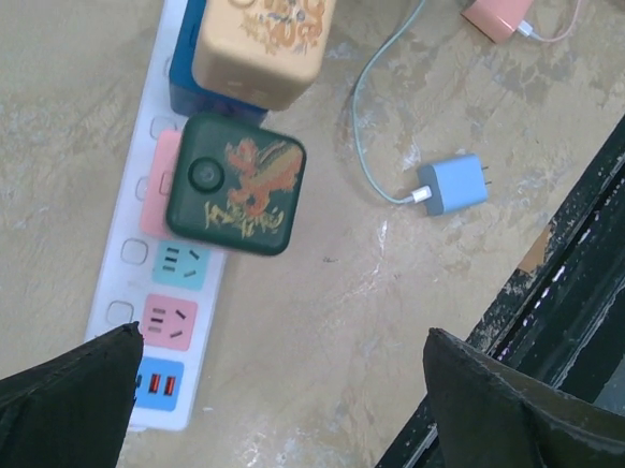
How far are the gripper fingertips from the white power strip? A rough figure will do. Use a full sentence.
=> From the fingertips, the distance to the white power strip comes to 0.18 m.
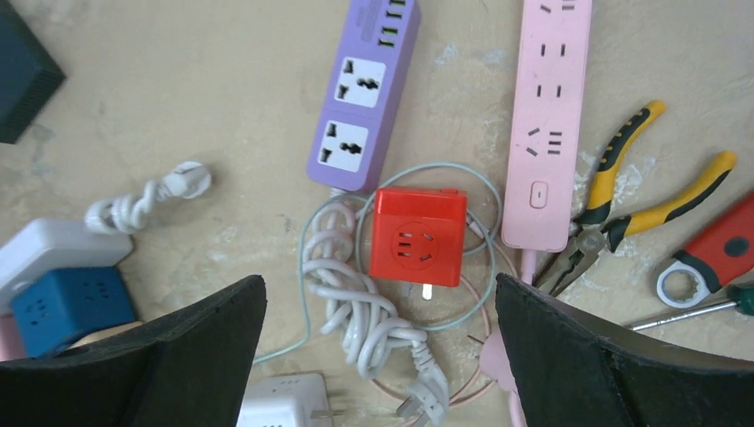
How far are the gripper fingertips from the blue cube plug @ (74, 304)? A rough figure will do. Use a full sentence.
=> From the fingertips, the distance to the blue cube plug @ (74, 304) comes to 0.32 m.
